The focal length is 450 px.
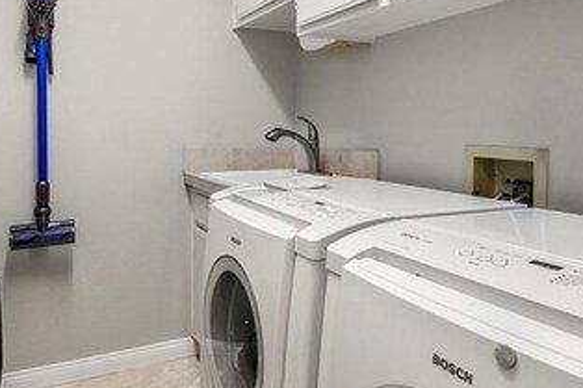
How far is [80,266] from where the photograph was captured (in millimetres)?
1891

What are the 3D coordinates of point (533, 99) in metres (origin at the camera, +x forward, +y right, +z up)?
(1.31, 0.66, 0.28)

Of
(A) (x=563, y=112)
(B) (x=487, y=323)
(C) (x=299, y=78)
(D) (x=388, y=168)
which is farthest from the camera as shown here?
(C) (x=299, y=78)

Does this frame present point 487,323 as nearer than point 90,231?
Yes

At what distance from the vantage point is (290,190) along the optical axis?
141 cm

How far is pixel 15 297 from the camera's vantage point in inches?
70.1

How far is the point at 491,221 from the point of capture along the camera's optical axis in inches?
40.7

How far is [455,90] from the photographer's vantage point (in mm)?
1517

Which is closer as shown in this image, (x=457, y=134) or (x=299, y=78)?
(x=457, y=134)

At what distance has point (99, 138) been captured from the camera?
72.8 inches

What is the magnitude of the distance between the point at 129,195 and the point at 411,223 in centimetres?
139

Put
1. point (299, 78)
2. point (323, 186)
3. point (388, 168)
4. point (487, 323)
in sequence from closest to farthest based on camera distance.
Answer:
point (487, 323), point (323, 186), point (388, 168), point (299, 78)

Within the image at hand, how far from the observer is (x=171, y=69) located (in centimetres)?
197

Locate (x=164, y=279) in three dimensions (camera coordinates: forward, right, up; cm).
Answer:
(211, -61, -38)

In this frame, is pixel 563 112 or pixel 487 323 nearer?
pixel 487 323

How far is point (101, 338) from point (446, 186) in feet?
5.10

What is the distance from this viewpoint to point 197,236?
2.03 meters

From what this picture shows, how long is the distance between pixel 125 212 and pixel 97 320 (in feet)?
1.56

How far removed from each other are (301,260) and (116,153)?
130 cm

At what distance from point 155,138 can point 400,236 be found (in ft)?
4.69

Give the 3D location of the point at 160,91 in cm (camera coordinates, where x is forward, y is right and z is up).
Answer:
(196, -61, 48)

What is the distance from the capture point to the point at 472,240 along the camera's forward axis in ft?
2.77

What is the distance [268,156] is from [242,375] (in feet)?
4.06
